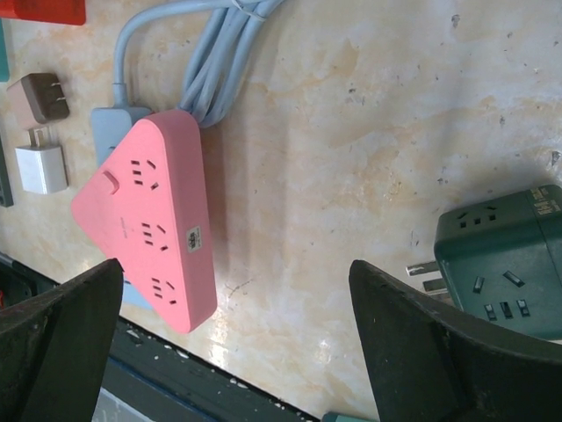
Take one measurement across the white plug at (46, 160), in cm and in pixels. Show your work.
Real span ≈ 4.2 cm
Opposite edges: (19, 166), (63, 157)
Span in the image = √((63 - 19)² + (166 - 157)²) = 45 px
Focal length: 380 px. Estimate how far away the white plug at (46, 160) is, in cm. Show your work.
Depth = focal length · real span / span in the image = 380 · 4.2 / 45 = 35.5 cm
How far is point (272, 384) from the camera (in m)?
0.331
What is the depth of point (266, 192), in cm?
27.3
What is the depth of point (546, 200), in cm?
17.1
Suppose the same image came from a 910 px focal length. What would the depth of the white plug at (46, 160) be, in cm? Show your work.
Depth = focal length · real span / span in the image = 910 · 4.2 / 45 = 84.9 cm
